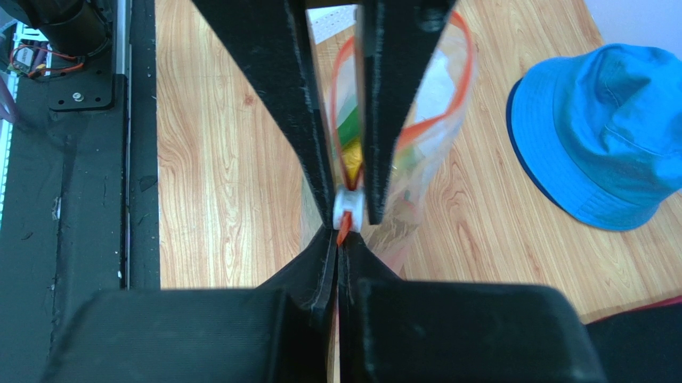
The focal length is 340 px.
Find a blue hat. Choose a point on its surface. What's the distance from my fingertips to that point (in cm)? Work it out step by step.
Where the fingertips would meet: pixel (335, 229), depth ≈ 14.9 cm
Blue hat: pixel (595, 104), depth ≈ 43.1 cm
Forward = object depth - fingertip depth = 43.1 - 14.9 = 28.2 cm
Right of the fingertips ≈ 32.9 cm
Down from the fingertips ≈ -12.6 cm
Distance = √(forward² + right² + down²) = √(28.2² + 32.9² + (-12.6)²) = 45.1 cm
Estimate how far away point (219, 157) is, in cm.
42.2
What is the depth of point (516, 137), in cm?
47.6
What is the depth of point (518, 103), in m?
0.489
